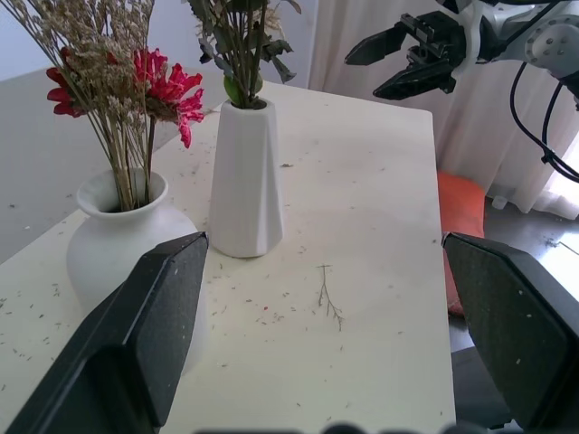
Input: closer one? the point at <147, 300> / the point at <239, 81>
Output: The point at <147, 300>
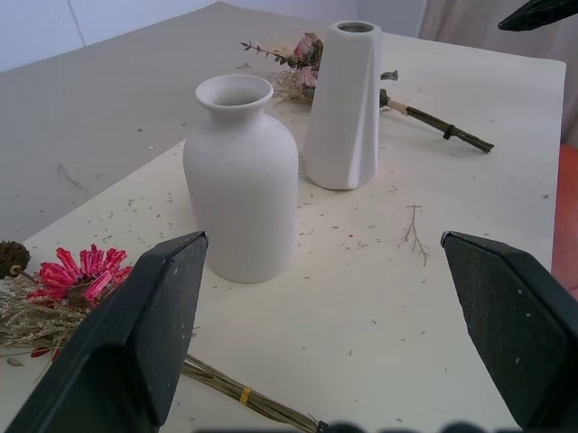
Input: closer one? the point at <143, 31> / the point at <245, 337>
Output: The point at <245, 337>
